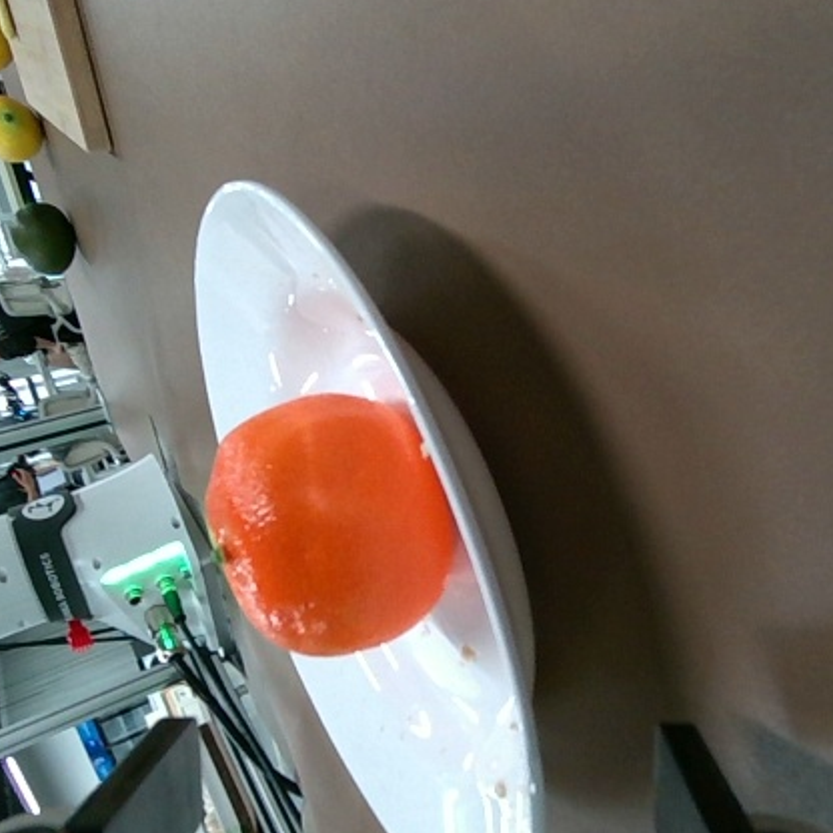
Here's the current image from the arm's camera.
Query: Which direction, left or right, aligns the end effector with the orange near <331, 519>?
Result: left
Query: How far is the plate near <425, 713> from the end effector fingertips, in centimetres? Digits only.
Result: 9.1
Query: Along the approach direction, how far must the gripper still advance to reach the orange near <331, 519>, in centimetres? Digits only.
Result: 2.5
Query: Is the orange near <331, 519> higher or lower than the gripper's aim point in the wrist camera, and by what distance, in centimetres?
Result: up by 4.3
